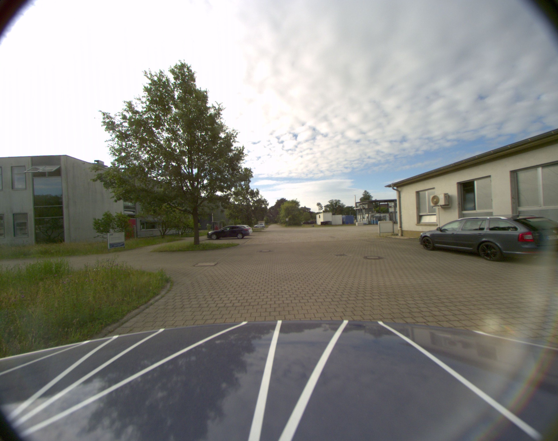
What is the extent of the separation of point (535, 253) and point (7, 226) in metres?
32.1

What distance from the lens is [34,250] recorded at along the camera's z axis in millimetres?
12550

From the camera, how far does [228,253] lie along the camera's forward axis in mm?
11821

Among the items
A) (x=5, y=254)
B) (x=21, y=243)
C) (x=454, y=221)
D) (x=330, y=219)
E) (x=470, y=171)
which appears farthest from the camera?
(x=330, y=219)

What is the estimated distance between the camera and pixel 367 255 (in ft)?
33.2

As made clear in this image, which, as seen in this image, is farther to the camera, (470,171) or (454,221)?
(454,221)

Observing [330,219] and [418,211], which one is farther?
[330,219]

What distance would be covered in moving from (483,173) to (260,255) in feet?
37.5

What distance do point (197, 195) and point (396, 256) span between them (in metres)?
10.9

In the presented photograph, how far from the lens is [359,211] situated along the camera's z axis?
60609 mm

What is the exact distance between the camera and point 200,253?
11.7 meters

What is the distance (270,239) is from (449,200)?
13989mm

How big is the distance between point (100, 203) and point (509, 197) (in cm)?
2998

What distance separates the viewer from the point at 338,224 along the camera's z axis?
190 ft

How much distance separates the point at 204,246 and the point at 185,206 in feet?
10.7

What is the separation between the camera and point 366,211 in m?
60.2

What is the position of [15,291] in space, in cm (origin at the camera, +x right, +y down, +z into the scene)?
(-645, 167, 478)

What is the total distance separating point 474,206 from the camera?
1043 centimetres

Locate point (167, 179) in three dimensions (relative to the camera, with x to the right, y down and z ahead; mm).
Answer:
(-6342, -2419, 11042)

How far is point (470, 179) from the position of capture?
32.1ft

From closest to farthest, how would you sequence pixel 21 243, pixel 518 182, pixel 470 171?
pixel 518 182 < pixel 470 171 < pixel 21 243

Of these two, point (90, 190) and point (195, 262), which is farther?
point (90, 190)

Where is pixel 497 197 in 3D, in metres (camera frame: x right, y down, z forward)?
(9.57, -1.10, 8.62)
